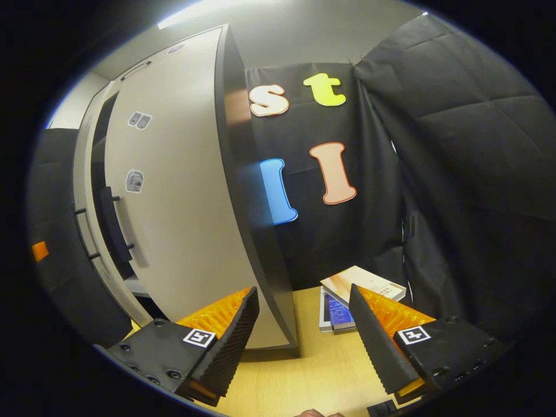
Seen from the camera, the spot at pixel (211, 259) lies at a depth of 270 millimetres.
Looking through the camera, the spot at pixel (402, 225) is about 756 millimetres away.
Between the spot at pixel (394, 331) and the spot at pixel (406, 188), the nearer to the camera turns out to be the spot at pixel (394, 331).
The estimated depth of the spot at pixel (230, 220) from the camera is 264 millimetres.
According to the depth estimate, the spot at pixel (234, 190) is 259 millimetres from the camera.
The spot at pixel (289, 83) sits 767 millimetres from the camera.
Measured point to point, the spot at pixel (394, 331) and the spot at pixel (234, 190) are 254 millimetres apart.
